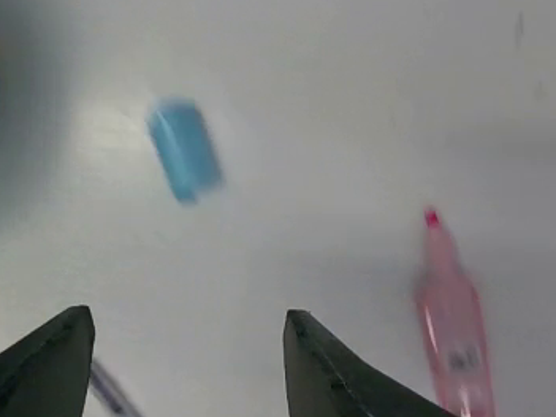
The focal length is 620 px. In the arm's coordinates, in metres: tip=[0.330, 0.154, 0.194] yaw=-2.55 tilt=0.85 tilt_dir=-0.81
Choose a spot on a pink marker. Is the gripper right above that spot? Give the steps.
Pink marker: at (450, 311)
Going straight down, the gripper lands at: (261, 271)
Error right in the image: about 0.089 m
Error up in the image: about -0.018 m
Image right, in the arm's axes = (cos(yaw), sin(yaw)) = (cos(-2.55), sin(-2.55)) = (-0.830, -0.558)
Image up, in the arm's axes = (-sin(yaw), cos(yaw)) = (0.558, -0.830)
Move = error right * image right + error up * image up = 0.089 * (-0.830, -0.558) + (-0.018) * (0.558, -0.830) = (-0.084, -0.035) m
New position = tip + move = (0.330, 0.154) + (-0.084, -0.035) = (0.246, 0.119) m
Length of the move = sqrt((-0.084)^2 + (-0.035)^2) = 0.091 m
Lined up (within 0.02 m)? 0.091 >= 0.02, so no
